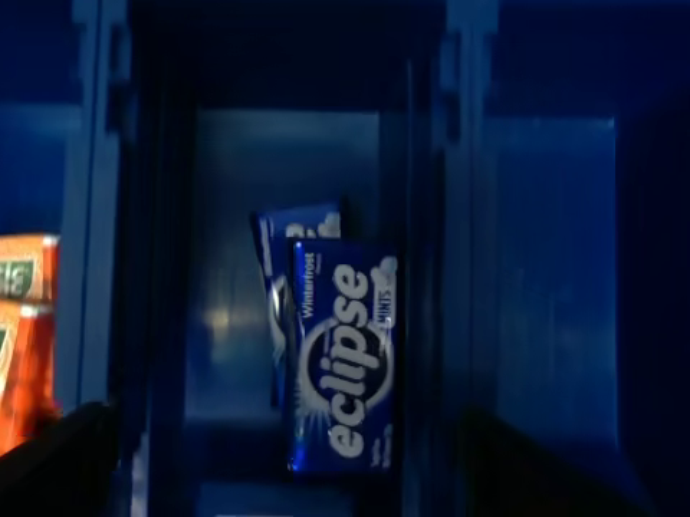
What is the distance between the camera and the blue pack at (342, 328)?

15.3 cm

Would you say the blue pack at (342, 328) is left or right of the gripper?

Right

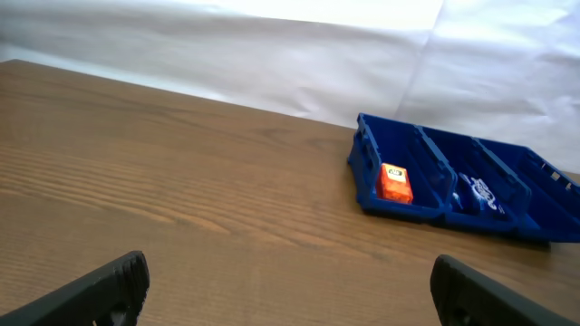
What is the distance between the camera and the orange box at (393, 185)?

37.9 cm

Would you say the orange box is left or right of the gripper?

Right

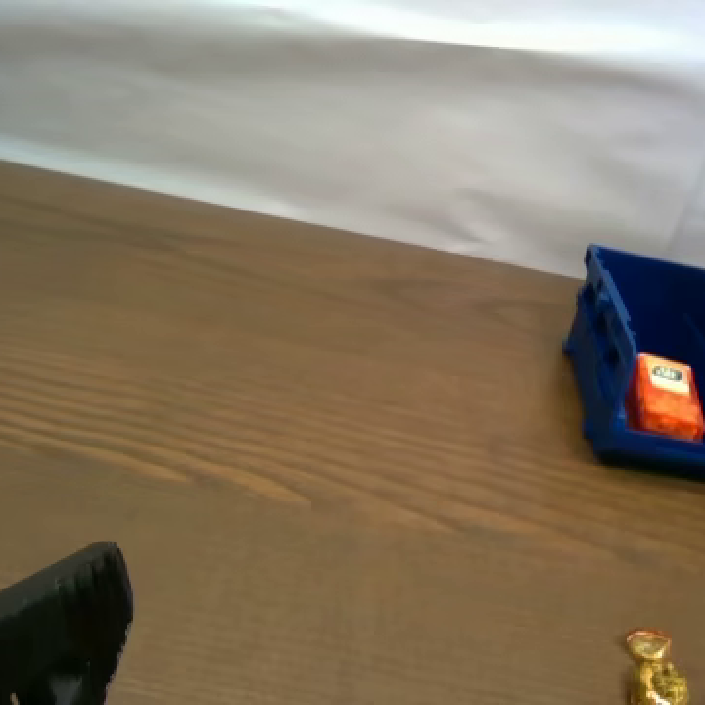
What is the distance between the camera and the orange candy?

37.6 cm

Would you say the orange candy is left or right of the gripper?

Right

